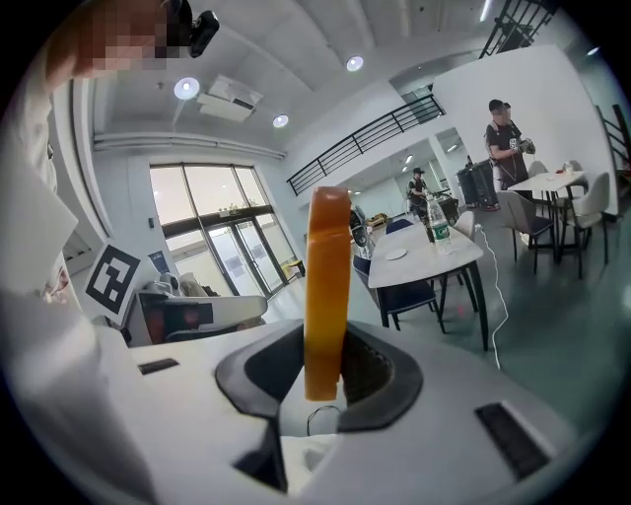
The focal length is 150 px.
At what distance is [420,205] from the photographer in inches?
114.83

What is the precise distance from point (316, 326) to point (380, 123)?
5.754 meters

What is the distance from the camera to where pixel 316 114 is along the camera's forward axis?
429.8 centimetres

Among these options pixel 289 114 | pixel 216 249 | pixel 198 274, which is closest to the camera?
pixel 198 274

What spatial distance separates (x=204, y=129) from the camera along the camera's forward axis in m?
2.898

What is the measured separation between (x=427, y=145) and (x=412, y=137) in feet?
3.307

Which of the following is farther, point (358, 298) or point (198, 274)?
point (198, 274)

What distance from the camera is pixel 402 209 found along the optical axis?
786.3 centimetres

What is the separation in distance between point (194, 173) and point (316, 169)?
402.8 centimetres

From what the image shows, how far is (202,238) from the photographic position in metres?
3.039

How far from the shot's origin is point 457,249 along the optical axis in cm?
64.4

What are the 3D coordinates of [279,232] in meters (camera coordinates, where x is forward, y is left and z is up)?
(5.146, 1.402, 0.592)

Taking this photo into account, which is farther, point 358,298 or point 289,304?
point 289,304

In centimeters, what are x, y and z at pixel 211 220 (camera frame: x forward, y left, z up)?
(324.4, 270.7, 71.9)

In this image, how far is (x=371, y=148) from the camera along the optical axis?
404.5 cm

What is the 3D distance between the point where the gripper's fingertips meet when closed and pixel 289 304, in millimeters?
3316

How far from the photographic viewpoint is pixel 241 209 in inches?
158.83

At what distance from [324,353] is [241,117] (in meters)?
5.805

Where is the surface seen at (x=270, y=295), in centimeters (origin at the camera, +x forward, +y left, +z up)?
(404.5, 138.7, -132.4)

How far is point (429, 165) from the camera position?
637.5 cm

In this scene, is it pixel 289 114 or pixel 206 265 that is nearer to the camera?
pixel 206 265

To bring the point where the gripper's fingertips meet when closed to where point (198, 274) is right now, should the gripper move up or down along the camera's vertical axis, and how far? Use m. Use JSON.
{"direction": "down", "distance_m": 0.514}

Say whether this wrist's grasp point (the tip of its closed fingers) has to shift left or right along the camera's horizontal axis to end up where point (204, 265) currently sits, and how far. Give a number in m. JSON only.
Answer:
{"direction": "left", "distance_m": 2.613}

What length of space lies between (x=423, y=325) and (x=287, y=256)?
4521 millimetres

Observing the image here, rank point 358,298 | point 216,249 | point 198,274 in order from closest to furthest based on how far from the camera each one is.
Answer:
point 358,298
point 198,274
point 216,249

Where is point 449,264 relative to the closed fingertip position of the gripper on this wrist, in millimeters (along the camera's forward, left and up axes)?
(470, -624, -22)

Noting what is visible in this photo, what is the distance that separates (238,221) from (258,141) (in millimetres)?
3342
